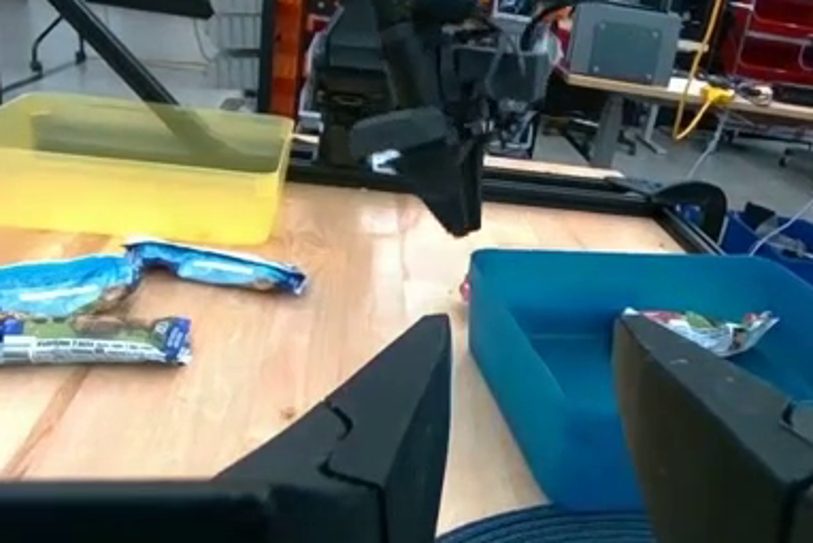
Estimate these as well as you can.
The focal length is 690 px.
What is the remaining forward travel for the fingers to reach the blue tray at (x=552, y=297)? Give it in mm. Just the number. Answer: 360
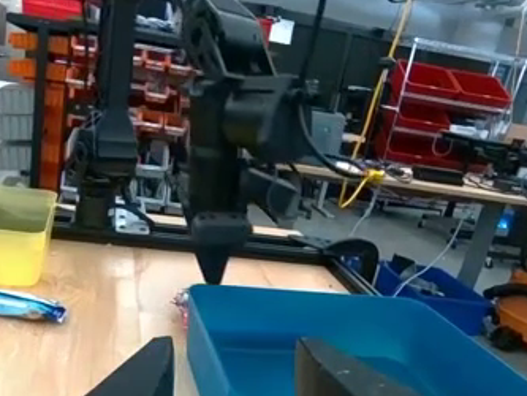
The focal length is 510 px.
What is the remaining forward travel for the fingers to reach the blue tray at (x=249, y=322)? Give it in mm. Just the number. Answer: 367
